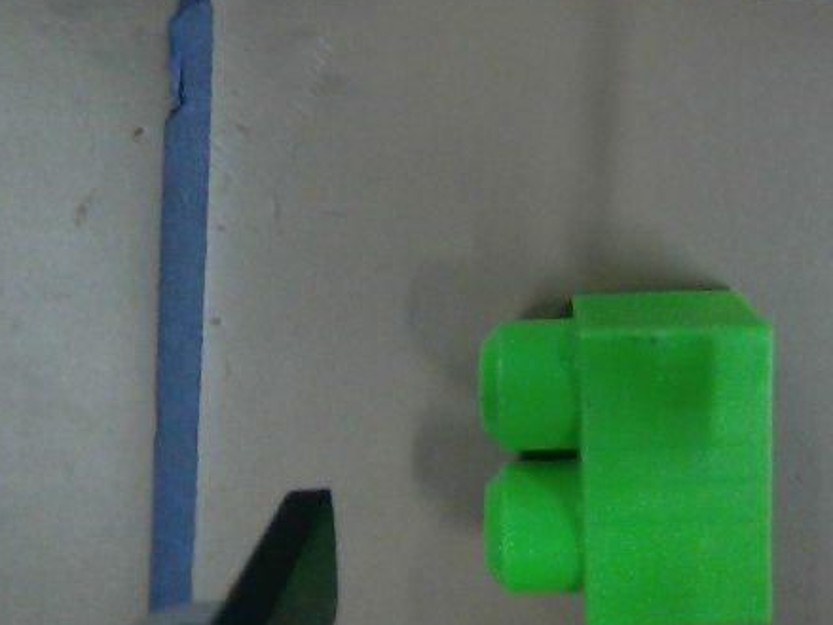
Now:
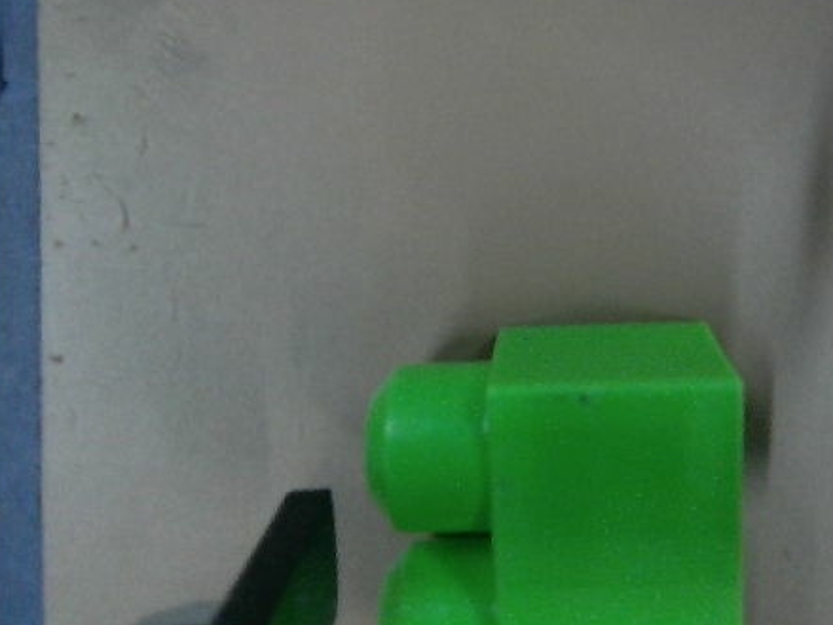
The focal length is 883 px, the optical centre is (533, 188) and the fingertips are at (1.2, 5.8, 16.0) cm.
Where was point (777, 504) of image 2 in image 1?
[792, 437]
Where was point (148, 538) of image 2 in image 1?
[285, 469]
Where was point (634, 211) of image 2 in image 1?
[681, 203]
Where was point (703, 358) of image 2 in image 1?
[741, 313]
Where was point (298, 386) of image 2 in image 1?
[412, 341]
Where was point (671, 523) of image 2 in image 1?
[718, 443]
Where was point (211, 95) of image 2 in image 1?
[349, 111]
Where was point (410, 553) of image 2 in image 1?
[507, 470]
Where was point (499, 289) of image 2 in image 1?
[573, 265]
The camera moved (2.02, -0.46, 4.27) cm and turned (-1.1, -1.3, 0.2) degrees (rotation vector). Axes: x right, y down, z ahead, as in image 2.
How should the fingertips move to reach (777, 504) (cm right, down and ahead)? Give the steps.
Same point in image 1: (792, 437)
Lens distortion: small
Without the rotation = (792, 437) rotated by (1.1, 1.3, -0.2) degrees = (813, 420)
Shift in y = 420 - 504 = -84 px
Pixels from centre = 420 - 188 = 232 px
Depth = (focal length × move down - pixels from centre × move ahead) / shift = (883 × (-0.46) - 232 × 4.27) / (-84) = (-406.18 - 990.64) / (-84) = -1396.82 / (-84) = 16.6 cm
Right of the camera = (x - centre x) × depth / focal length = (777 - 533) × 16.6 / 883 = 4.6 cm
Down from the camera = (y - centre y) × depth / focal length = (504 - 188) × 16.6 / 883 = 5.9 cm
Offset = (right, down, depth) - fingertips = (4.6, 5.9, 16.6) - (1.2, 5.8, 16.0) = (3.4, 0.1, 0.6) cm
Between the fingers? maybe
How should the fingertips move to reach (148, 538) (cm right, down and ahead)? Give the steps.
Same point in image 1: (285, 469)
Lens distortion: small
Without the rotation = (285, 469) rotated by (1.1, 1.3, -0.2) degrees = (309, 450)
Shift in x = 309 - 148 = 161 px
Pixels from centre = 309 - 533 = -224 px
Depth = (focal length × move right - pixels from centre × move ahead) / shift = (883 × 2.02 - (-224) × 4.27) / 161 = (1783.66 - (-956.48)) / 161 = 2740.14 / 161 = 17.0 cm
Right of the camera = (x - centre x) × depth / focal length = (148 - 533) × 17.0 / 883 = -7.4 cm
Down from the camera = (y - centre y) × depth / focal length = (538 - 188) × 17.0 / 883 = 6.7 cm
Offset = (right, down, depth) - fingertips = (-7.4, 6.7, 17.0) - (1.2, 5.8, 16.0) = (-8.6, 0.9, 1.0) cm
Between the fingers? no
